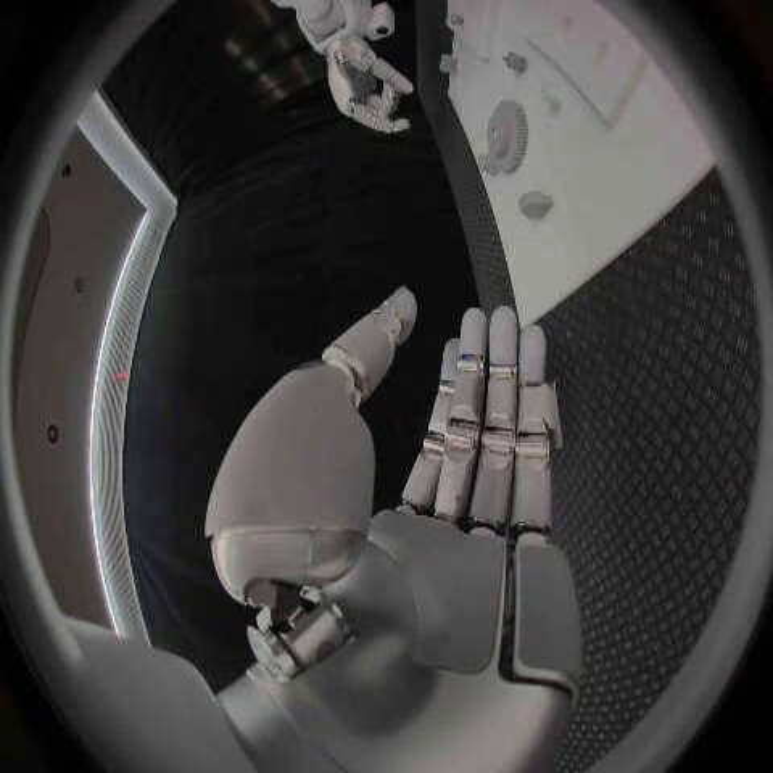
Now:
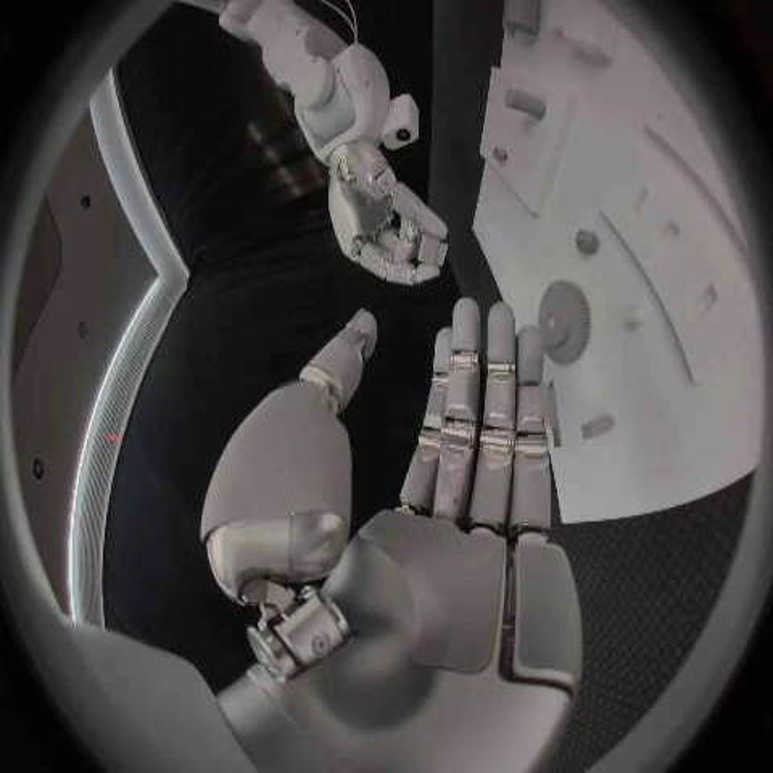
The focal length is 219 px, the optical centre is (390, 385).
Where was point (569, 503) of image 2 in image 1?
[528, 306]
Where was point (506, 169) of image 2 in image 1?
[463, 31]
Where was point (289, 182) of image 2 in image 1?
[271, 87]
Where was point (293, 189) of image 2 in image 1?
[276, 92]
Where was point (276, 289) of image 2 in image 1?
[266, 191]
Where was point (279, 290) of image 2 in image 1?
[269, 192]
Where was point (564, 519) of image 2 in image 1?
[526, 325]
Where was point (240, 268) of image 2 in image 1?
[228, 181]
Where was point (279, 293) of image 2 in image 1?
[269, 194]
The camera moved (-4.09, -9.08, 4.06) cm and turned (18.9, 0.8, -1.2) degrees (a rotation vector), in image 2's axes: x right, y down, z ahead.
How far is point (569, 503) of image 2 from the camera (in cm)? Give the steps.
In image 1: (528, 306)
Lens distortion: too large to triangulate
Depth by eye: about 16.2 cm
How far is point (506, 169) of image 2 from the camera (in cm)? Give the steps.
In image 1: (463, 31)
Lens distortion: too large to triangulate
Depth by eye: about 18.5 cm
